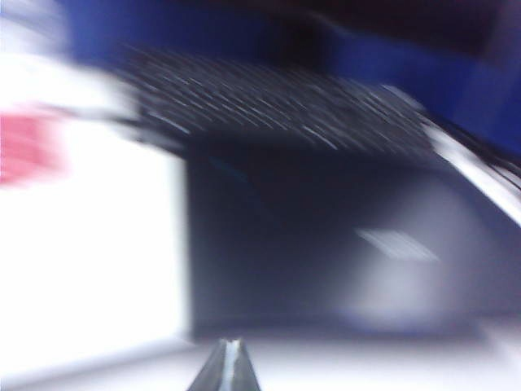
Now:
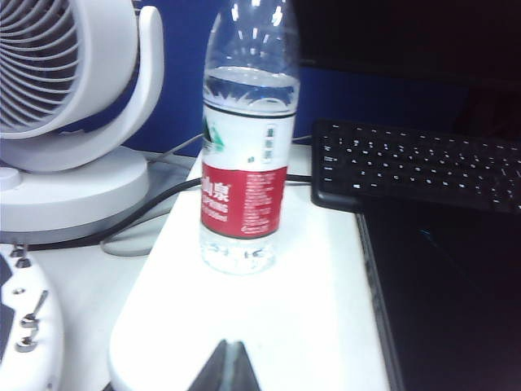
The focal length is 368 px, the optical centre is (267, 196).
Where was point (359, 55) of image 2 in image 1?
out of view
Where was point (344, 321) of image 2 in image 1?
[137, 263]
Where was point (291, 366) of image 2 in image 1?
[69, 316]
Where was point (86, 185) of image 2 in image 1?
out of view
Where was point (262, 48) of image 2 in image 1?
out of view
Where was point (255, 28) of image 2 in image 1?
out of view
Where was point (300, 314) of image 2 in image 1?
[89, 263]
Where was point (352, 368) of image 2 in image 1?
[135, 306]
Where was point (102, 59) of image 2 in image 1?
out of view
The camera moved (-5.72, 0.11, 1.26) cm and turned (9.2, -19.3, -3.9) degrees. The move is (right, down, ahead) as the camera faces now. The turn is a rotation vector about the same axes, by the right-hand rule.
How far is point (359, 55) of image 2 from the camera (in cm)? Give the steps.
In image 1: out of view, so can't triangulate
Depth by eye ≈ 42.7 cm
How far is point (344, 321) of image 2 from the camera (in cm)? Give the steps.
In image 1: (137, 263)
Lens distortion: small
Corrected for the turn = (137, 263) rotated by (-9.2, 19.3, 3.9) degrees = (258, 316)
Disparity in x = 258 − 344 = -86 px
Pixels from centre = 258 − 267 = -9 px
Depth = (focal length × move right − pixels from centre × move ahead) / disparity = (368 × (-5.72) − (-9) × 1.26) / (-86) = (-2104.96 − (-11.34)) / (-86) = -2093.62 / (-86) = 24.3 cm
